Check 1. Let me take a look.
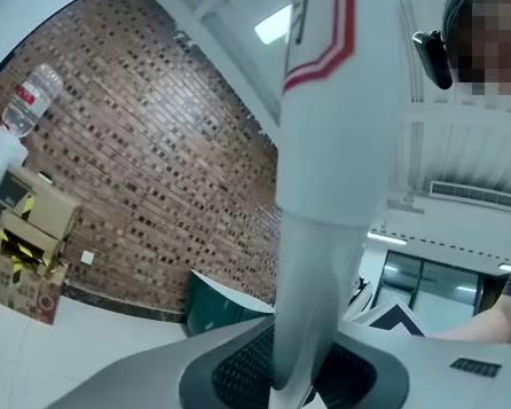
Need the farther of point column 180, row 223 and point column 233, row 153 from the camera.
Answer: Point column 233, row 153
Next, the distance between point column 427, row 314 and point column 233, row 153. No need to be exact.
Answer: Approx. 5.0 metres
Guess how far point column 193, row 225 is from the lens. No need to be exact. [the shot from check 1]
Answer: Approx. 1.6 metres
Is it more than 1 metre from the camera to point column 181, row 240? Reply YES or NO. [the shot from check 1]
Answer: YES
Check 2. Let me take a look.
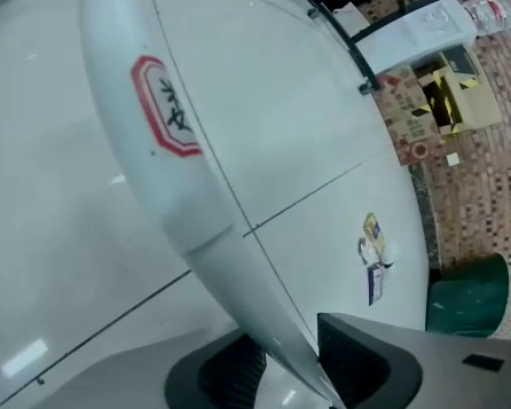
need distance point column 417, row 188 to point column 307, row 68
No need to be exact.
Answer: Approx. 1.3 metres
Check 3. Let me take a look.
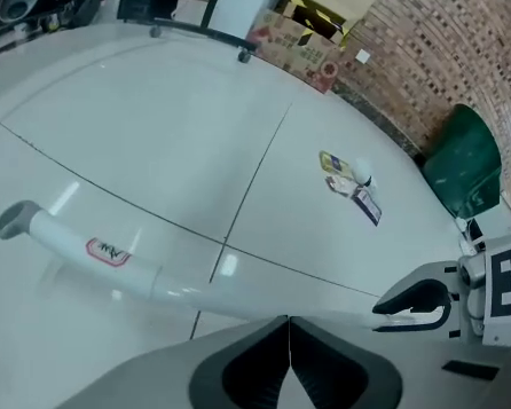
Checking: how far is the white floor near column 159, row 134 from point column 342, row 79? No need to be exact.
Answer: Approx. 1.4 metres
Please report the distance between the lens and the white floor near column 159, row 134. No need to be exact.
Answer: Approx. 0.3 metres
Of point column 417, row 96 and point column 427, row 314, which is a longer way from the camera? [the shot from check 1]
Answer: Point column 427, row 314
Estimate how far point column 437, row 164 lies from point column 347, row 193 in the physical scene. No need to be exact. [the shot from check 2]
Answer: Approx. 1.3 metres
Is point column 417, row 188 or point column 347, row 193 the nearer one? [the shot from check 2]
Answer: Point column 347, row 193
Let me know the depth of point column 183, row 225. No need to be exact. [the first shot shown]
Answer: Approx. 1.6 metres
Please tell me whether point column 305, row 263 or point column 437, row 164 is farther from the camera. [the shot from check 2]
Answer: Point column 437, row 164
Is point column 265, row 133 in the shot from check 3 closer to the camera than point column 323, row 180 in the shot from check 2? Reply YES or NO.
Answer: NO
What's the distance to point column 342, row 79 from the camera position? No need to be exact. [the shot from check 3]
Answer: Approx. 1.1 metres
